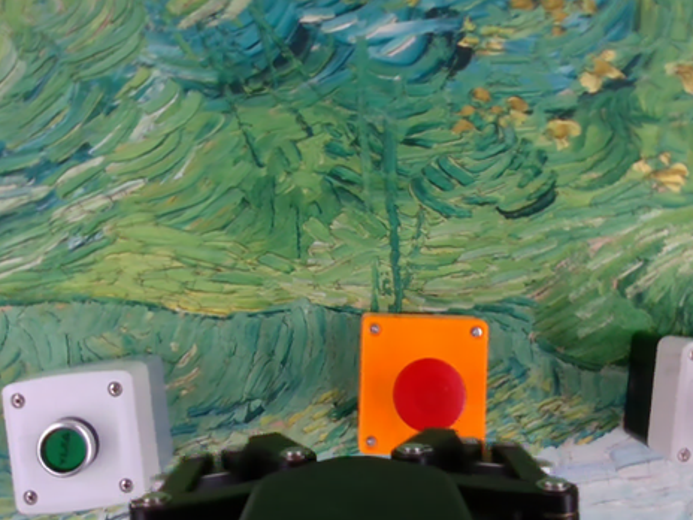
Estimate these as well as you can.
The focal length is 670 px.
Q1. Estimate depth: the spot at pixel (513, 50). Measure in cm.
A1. 45

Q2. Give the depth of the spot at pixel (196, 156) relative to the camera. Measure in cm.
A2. 44

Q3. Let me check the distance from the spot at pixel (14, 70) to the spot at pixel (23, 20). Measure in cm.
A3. 3

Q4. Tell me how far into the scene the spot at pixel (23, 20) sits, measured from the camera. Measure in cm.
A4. 44

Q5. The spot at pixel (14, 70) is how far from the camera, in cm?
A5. 44

